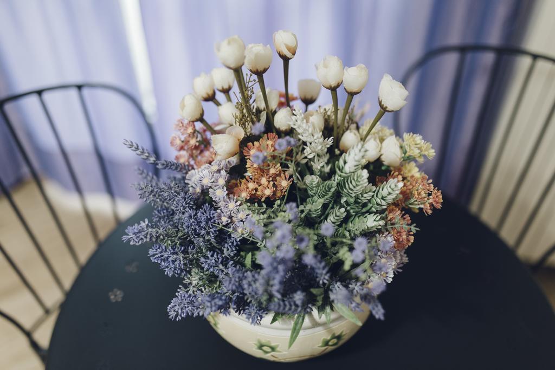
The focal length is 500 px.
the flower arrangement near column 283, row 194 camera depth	59.4 centimeters
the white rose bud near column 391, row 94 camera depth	55.7 centimeters
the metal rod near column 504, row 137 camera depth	113.4 centimeters
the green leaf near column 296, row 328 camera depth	56.6 centimeters
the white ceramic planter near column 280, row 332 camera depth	58.6 centimeters
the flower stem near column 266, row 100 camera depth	59.2 centimeters
